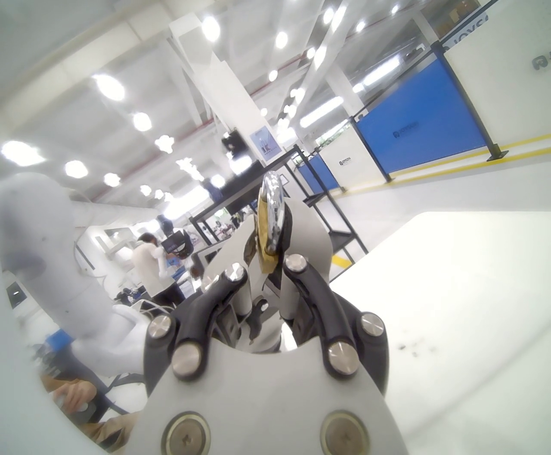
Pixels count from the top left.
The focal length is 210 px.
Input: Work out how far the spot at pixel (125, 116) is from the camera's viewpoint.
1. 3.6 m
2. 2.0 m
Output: 1.
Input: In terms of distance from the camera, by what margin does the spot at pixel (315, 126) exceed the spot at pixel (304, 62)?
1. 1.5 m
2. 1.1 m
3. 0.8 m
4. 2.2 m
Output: 2.
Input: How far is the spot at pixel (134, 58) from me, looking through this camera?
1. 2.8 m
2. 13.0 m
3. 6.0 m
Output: 1.
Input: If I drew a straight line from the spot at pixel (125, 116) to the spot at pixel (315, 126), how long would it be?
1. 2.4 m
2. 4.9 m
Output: 2.
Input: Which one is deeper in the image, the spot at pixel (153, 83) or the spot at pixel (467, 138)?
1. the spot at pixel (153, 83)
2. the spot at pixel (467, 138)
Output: 1.
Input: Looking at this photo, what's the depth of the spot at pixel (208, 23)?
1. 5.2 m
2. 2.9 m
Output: 2.
